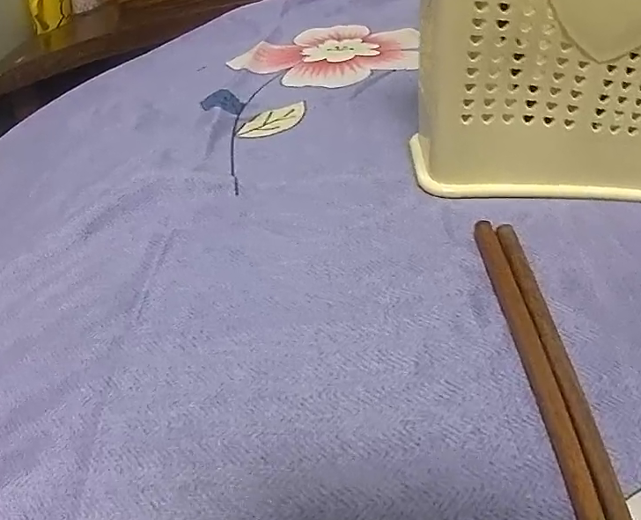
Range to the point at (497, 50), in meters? 0.189 meters
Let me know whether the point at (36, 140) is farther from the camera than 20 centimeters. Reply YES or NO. YES
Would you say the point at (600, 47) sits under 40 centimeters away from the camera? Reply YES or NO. YES
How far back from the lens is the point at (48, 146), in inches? 13.4 inches
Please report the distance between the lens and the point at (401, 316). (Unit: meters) 0.176 meters
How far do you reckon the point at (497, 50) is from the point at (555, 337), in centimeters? 11.1 centimeters
